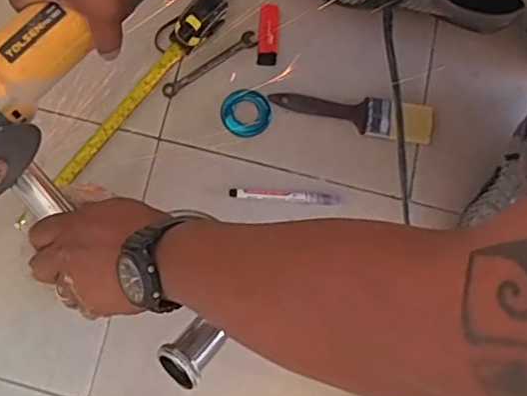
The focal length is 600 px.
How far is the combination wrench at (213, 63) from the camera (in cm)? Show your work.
Edges: (162, 93), (255, 36)
True size across the view ≈ 13.5 cm
Size in the image = √((255 - 162)² + (93 - 36)²) = 109 px
Depth = focal length · true size / size in the image = 600 · 13.5 / 109 = 74.3 cm
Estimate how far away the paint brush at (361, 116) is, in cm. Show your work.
Edges: (267, 98), (433, 127)
True size across the view ≈ 20.3 cm
Size in the image = √((433 - 267)² + (127 - 98)²) = 169 px
Depth = focal length · true size / size in the image = 600 · 20.3 / 169 = 72.1 cm
